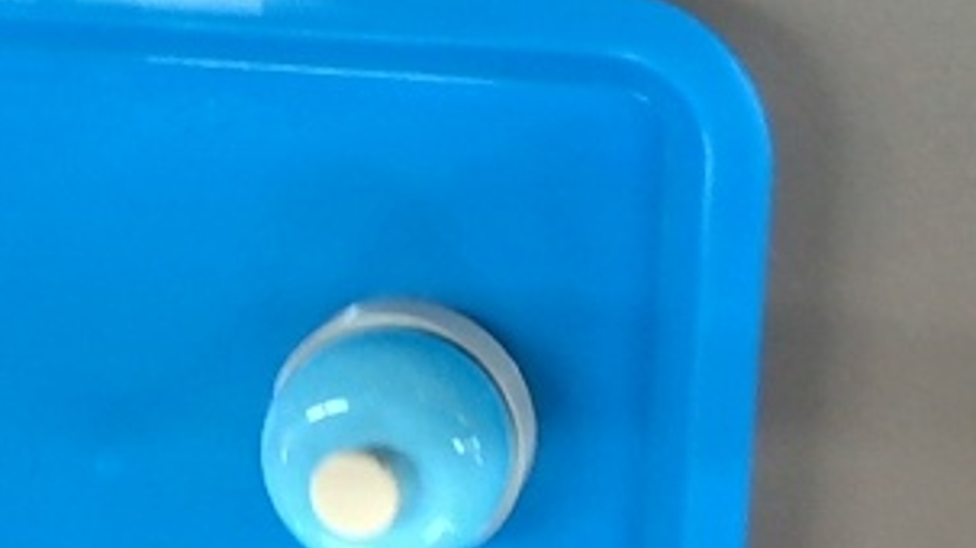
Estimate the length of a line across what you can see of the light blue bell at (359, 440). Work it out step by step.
Actual size ≈ 6.3 cm
Edge pixels: (262, 440), (536, 440)
Size in the image = 536 - 262 = 274 px
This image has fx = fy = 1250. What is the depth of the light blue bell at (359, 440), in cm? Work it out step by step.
Depth = focal length · actual size / size in the image = 1250 · 6.3 / 274 = 28.7 cm
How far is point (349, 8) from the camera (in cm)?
26.3
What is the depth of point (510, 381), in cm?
30.0
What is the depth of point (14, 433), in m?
0.325
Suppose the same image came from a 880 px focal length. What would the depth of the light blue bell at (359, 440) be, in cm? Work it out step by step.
Depth = focal length · actual size / size in the image = 880 · 6.3 / 274 = 20.2 cm
